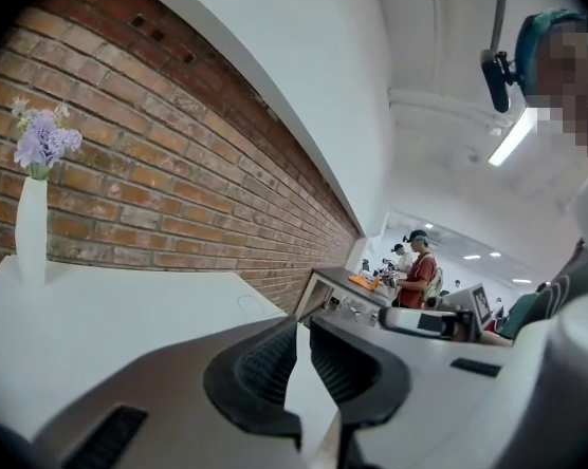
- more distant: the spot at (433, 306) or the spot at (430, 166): the spot at (430, 166)
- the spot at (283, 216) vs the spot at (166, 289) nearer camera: the spot at (166, 289)
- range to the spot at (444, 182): 222 centimetres
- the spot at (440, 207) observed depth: 227 centimetres
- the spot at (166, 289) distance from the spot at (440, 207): 367 centimetres
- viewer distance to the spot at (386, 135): 167 centimetres
